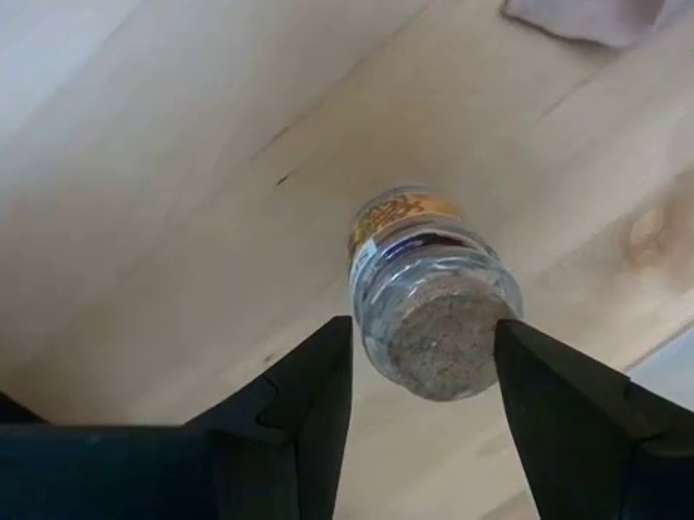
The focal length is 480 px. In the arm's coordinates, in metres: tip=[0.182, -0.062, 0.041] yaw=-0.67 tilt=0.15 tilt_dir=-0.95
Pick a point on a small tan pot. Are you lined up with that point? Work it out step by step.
Small tan pot: at (428, 286)
Where the gripper would land: (413, 340)
Gap right in the picture: about 0.003 m
Gap up in the picture: about 0.014 m
Picture right, in the arm's axes = (cos(yaw), sin(yaw)) = (cos(-0.67), sin(-0.67)) = (0.784, -0.621)
Picture up, in the arm's axes = (-sin(yaw), cos(yaw)) = (0.621, 0.784)
Move = gap right * picture right + gap up * picture up = 0.003 * (0.784, -0.621) + 0.014 * (0.621, 0.784) = (0.011, 0.009) m
Goal = tip + move = (0.182, -0.062) + (0.011, 0.009) = (0.193, -0.053) m
Length of the move = sqrt(0.011^2 + 0.009^2) = 0.014 m
Lined up (within 0.02 m)? 0.014 < 0.02, so yes
